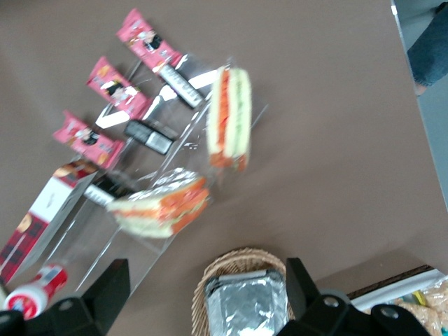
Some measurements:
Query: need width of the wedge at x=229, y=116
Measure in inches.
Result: ~2.1 in
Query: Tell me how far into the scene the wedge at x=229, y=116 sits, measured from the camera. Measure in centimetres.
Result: ~33.4 cm
